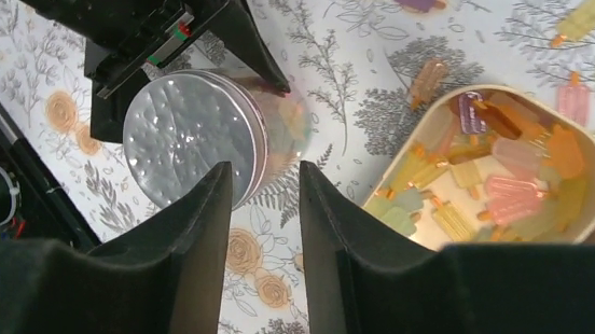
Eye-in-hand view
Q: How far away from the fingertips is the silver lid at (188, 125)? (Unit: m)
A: 0.095 meters
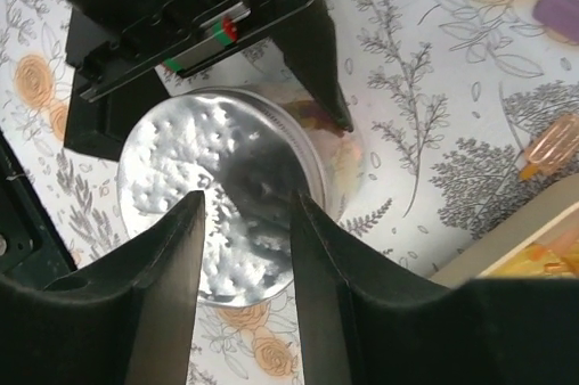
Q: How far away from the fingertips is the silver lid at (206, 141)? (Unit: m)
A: 0.027 meters
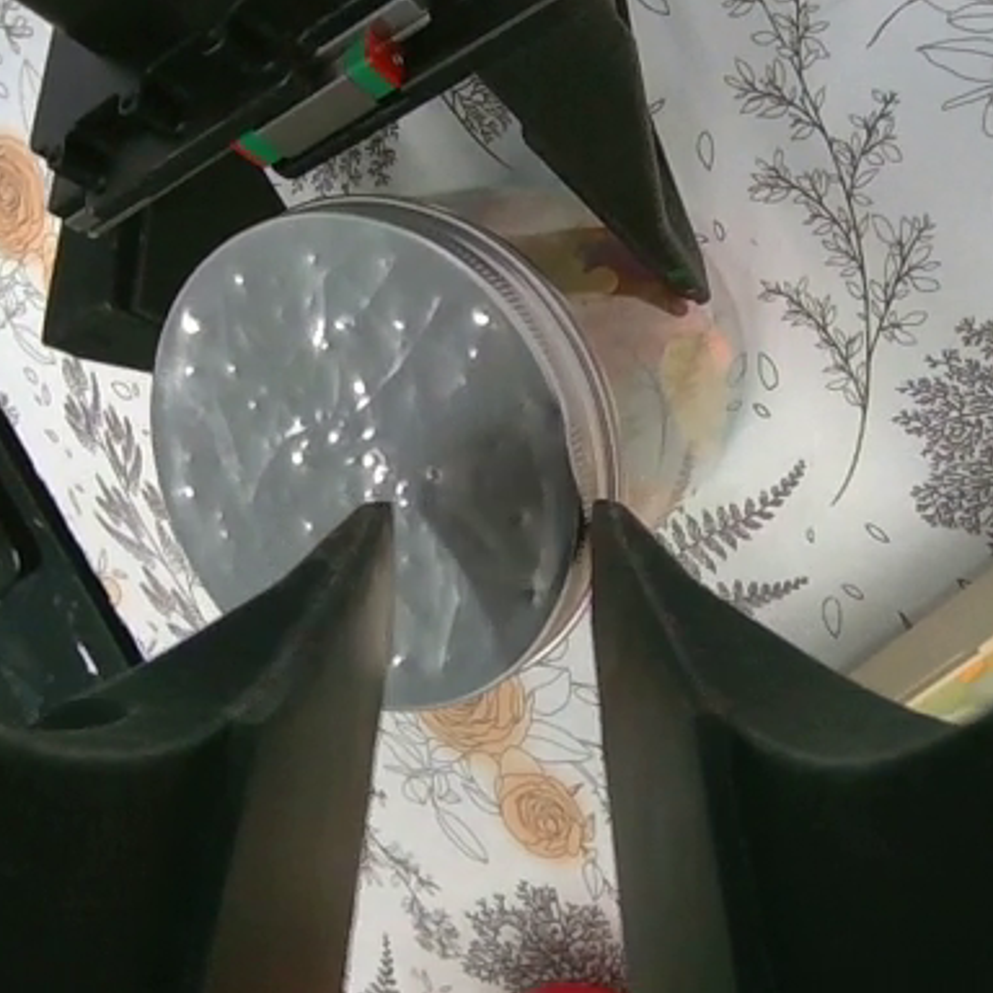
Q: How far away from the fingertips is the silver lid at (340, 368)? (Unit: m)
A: 0.034 meters
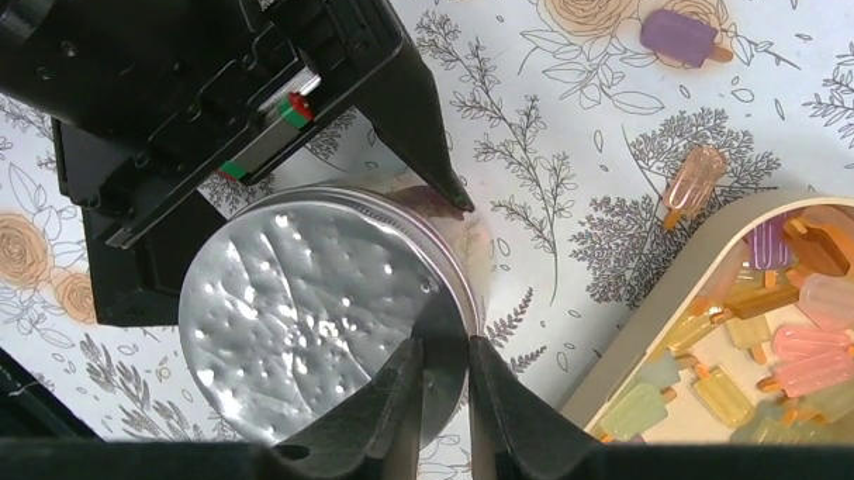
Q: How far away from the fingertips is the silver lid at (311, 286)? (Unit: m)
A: 0.040 meters
